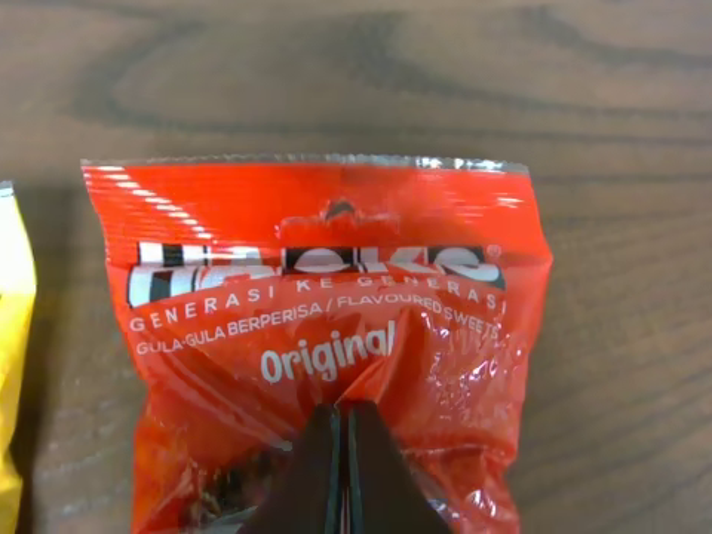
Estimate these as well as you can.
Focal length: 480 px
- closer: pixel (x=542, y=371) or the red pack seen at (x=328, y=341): The red pack seen at (x=328, y=341)
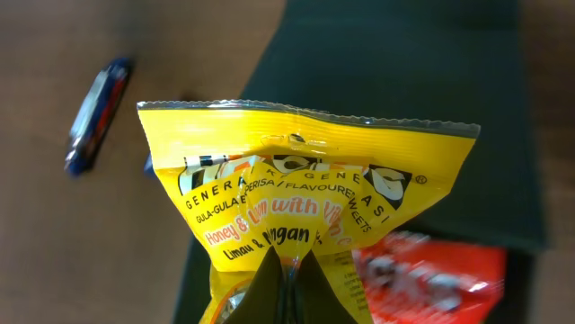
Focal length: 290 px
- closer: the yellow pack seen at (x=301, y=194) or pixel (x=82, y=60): The yellow pack seen at (x=301, y=194)
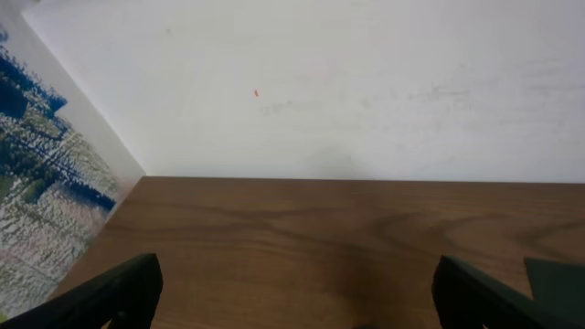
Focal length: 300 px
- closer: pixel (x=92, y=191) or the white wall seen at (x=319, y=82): The white wall seen at (x=319, y=82)
